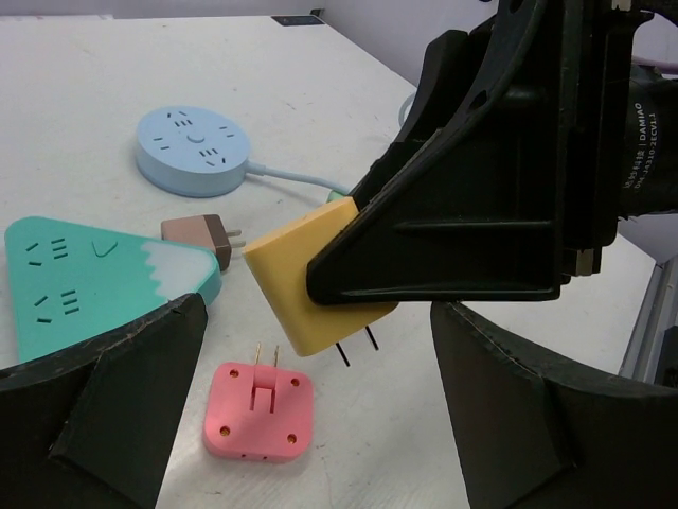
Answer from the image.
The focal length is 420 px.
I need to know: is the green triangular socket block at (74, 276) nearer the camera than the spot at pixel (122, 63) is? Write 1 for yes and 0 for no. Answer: 1
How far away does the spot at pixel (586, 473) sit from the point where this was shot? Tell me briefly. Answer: It's about 2.4 inches away.
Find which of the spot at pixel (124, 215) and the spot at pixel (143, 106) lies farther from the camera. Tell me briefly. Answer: The spot at pixel (143, 106), by depth.
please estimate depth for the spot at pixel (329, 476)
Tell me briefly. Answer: I'd estimate 10.1 inches.
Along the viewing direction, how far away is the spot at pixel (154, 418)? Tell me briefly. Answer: Roughly 4.4 inches from the viewpoint.
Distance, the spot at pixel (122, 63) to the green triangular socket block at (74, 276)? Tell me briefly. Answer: I get 13.0 inches.
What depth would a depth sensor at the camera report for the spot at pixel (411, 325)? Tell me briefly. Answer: Somewhere near 14.0 inches.
